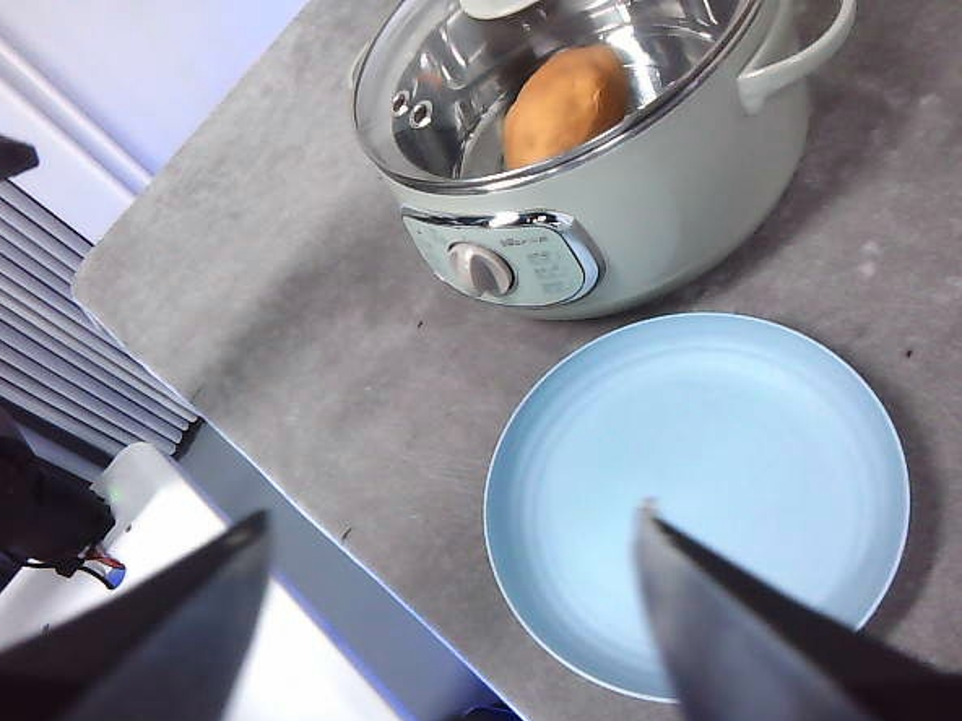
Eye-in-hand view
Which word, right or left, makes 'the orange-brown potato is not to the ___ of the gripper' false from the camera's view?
right
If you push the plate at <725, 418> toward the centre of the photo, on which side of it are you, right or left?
right
